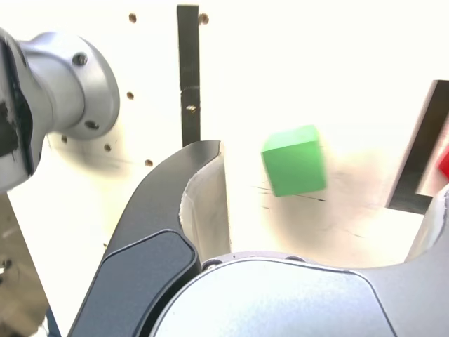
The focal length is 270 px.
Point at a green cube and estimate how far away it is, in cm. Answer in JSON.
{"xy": [292, 156], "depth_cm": 19.9}
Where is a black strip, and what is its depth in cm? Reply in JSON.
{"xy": [187, 13], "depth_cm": 21.4}
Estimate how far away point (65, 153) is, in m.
0.32
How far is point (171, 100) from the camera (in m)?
0.25
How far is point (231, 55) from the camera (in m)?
0.22
